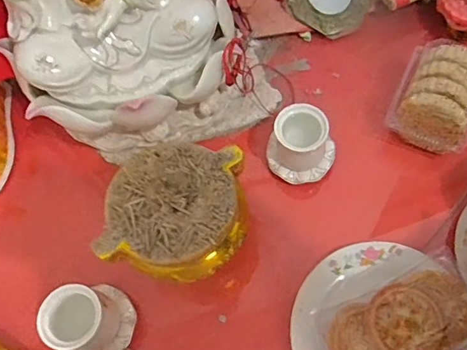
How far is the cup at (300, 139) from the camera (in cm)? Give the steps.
Opposite edges: (299, 103), (299, 185)
Real size ≈ 10.3 cm
Size in pixels = 185 - 103 = 82 px
Focal length ≈ 460 px
Distance = focal length · real size / size in pixels = 460 · 10.3 / 82 = 57.8 cm
